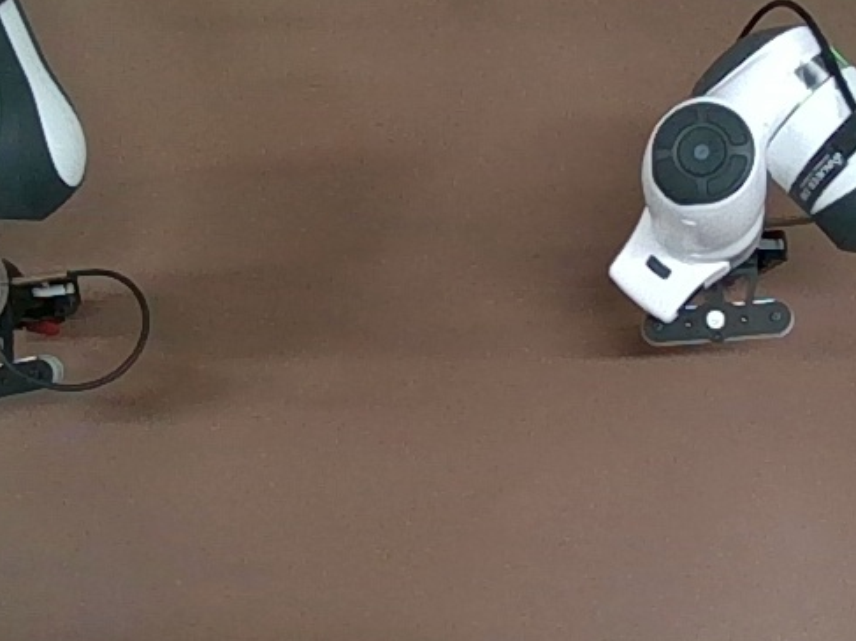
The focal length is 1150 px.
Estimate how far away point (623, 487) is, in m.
1.055
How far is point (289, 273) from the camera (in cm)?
112.2
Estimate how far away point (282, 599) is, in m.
1.022
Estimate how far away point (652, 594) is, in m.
1.023
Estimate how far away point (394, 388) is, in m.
1.084
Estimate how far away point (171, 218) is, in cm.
114.3
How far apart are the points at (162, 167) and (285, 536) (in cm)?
39.9
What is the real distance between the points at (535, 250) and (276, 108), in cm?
30.9
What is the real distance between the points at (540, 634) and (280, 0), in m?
0.710
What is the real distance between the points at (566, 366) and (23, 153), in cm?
51.3
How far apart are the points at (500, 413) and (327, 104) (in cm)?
37.7
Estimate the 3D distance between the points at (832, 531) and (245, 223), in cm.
63.7
